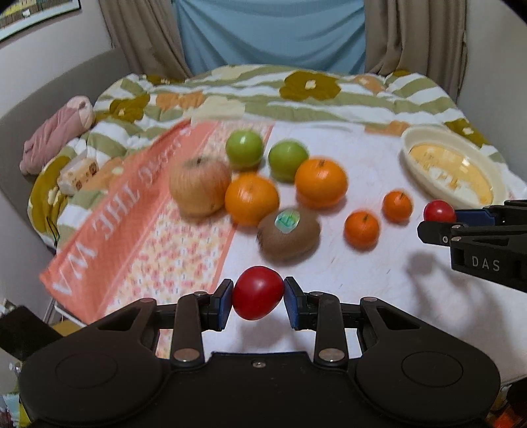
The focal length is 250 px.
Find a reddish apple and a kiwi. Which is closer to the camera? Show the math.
Reddish apple: at (200, 185), depth: about 24.8 cm
Kiwi: at (289, 234), depth: about 21.8 cm
Compare the depths: 21.8 < 24.8
Closer to the camera: kiwi
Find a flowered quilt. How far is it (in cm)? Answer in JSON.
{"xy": [296, 95], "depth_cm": 86.8}
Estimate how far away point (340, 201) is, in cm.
28.3
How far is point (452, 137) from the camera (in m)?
0.317
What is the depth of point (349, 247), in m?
0.242
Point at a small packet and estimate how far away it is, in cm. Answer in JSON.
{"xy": [77, 174], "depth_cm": 62.0}
